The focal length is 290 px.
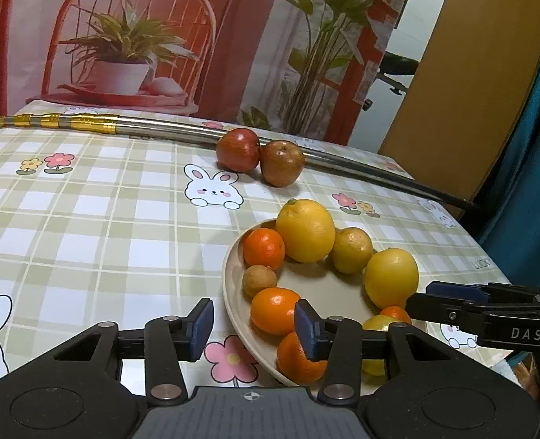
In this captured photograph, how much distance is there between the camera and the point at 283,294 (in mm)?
192

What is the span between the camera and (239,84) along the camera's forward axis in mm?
704

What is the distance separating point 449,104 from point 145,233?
77.2 centimetres

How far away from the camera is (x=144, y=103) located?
645 mm

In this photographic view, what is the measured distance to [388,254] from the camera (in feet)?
0.816

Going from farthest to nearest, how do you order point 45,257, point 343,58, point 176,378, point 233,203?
point 343,58
point 233,203
point 45,257
point 176,378

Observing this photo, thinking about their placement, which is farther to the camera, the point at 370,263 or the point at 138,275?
the point at 370,263

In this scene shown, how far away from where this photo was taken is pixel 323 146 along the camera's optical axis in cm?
62.1

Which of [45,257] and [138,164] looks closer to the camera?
[45,257]

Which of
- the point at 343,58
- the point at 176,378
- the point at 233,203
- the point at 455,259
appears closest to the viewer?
the point at 176,378

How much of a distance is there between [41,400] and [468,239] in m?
0.661

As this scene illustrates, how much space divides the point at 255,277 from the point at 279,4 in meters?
0.692

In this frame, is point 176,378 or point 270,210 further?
point 270,210

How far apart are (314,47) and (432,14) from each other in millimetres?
886

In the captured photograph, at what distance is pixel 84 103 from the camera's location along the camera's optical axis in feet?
1.891

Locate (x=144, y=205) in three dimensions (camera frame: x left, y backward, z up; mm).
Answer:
(128, -276, 15)

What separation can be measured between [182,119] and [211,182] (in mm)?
234

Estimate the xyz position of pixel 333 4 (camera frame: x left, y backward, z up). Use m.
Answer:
(-0.180, -0.611, 0.580)

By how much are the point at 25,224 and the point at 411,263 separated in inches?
14.24

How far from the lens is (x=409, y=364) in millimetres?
65

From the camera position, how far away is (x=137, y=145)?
370mm

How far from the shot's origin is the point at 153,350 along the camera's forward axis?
0.073 metres

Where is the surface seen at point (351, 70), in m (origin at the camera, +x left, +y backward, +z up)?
(-0.247, -0.759, 0.445)
